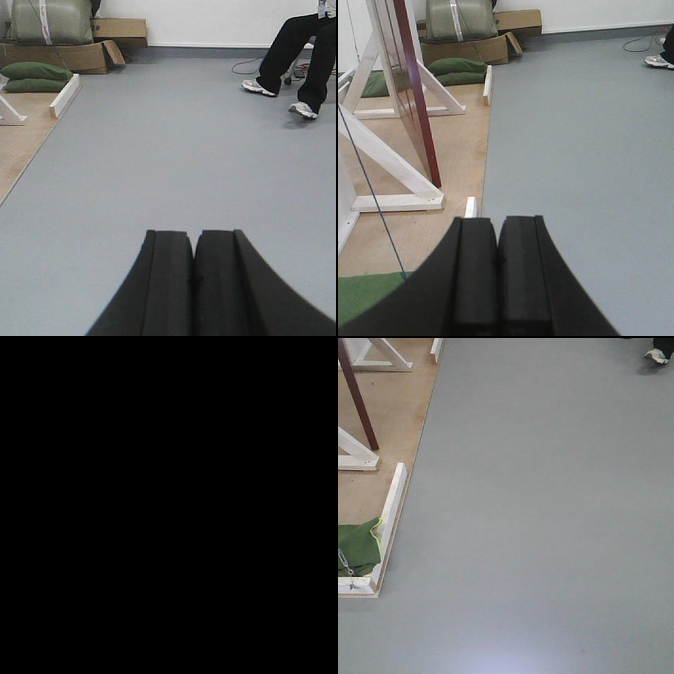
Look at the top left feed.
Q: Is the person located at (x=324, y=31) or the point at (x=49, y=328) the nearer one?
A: point at (x=49, y=328)
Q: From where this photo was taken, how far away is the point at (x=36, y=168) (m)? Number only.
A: 1.948
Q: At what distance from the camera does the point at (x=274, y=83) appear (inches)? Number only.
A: 110.0
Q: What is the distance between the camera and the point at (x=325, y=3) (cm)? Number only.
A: 250.7
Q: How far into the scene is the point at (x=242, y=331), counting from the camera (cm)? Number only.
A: 9.3
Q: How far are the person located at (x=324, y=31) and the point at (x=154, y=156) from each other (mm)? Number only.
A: 1385
